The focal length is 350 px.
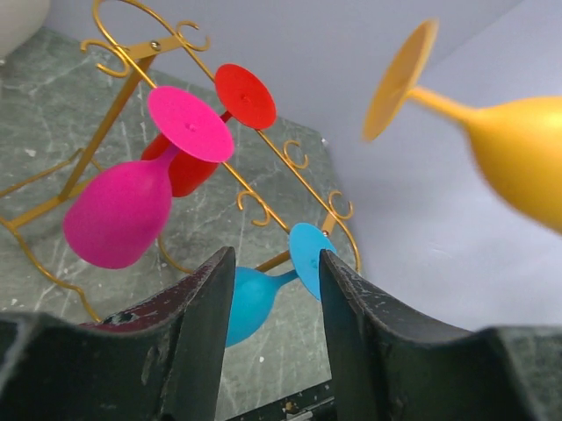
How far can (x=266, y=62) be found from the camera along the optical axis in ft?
2.64

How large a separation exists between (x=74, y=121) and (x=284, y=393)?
1.962 feet

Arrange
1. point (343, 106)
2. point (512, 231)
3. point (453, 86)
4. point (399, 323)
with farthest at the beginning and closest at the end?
point (343, 106), point (453, 86), point (512, 231), point (399, 323)

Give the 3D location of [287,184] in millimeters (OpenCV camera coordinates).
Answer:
(19, -73, 894)

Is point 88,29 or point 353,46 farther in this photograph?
point 353,46

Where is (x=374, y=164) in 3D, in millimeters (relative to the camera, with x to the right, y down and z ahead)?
(281, -144, 1024)

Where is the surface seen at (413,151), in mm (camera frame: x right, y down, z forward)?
(365, -169, 938)

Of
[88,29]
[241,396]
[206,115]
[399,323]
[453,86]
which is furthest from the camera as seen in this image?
[453,86]

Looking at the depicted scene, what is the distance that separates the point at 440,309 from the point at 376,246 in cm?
23.5

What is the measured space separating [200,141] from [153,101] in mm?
43

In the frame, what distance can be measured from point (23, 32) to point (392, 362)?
58.3 centimetres

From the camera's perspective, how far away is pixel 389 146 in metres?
0.99

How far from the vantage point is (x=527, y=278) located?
2.394 feet

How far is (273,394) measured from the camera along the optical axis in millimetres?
603

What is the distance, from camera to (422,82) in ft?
3.07

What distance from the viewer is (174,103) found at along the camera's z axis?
0.860ft

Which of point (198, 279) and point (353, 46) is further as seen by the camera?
point (353, 46)

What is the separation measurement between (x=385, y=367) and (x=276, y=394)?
0.62 metres

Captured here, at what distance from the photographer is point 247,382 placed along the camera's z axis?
0.58 meters

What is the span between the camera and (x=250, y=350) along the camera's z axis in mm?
611

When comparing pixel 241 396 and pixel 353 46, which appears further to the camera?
pixel 353 46

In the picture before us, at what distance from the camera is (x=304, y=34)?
29.57 inches

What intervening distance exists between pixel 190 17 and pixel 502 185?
2.151ft
